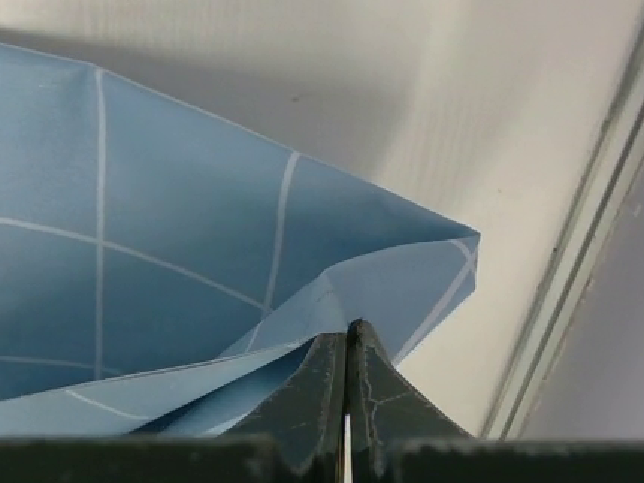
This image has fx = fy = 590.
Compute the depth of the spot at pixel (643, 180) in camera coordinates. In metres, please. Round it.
approximately 0.33 meters

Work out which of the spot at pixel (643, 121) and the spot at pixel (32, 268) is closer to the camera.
the spot at pixel (32, 268)

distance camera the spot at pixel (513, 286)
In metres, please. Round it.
approximately 0.33 meters

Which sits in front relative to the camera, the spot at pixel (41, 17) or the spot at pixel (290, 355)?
the spot at pixel (290, 355)

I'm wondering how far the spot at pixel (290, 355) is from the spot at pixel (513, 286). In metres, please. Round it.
approximately 0.21 meters

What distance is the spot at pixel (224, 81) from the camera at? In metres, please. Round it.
approximately 0.25 meters

